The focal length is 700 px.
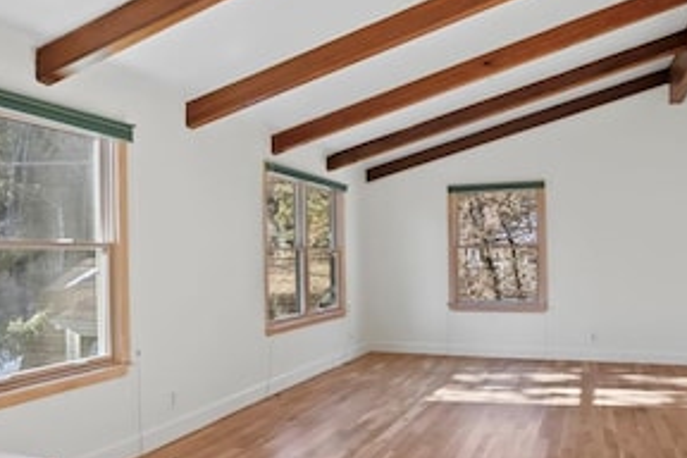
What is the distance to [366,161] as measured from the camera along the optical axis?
7753mm

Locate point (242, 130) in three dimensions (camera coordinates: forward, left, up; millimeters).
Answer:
(5558, 777, 765)

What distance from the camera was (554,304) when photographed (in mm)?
7576

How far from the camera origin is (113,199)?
413 centimetres

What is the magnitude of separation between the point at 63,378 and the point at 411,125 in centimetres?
445

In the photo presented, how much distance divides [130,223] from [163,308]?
63cm

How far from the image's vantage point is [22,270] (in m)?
3.55

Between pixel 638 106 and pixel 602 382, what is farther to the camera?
pixel 638 106

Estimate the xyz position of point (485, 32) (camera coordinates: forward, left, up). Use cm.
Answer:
(491, -100, 136)

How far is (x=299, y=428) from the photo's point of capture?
477 cm

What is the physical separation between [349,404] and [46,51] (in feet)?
10.9

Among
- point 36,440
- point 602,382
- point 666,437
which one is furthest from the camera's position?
point 602,382

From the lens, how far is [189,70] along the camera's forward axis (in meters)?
4.43

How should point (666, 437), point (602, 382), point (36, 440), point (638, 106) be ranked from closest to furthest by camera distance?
point (36, 440) < point (666, 437) < point (602, 382) < point (638, 106)

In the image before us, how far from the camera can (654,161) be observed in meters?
7.27

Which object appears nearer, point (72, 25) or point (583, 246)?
point (72, 25)

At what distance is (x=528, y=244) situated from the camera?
7.75 metres

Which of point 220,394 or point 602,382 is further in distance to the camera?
point 602,382

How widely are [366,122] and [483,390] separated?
252cm

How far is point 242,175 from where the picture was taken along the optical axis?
5547 mm

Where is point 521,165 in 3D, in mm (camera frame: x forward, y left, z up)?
(7723, -1977, 689)

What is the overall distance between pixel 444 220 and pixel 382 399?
114 inches

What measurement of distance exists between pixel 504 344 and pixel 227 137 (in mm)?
4072
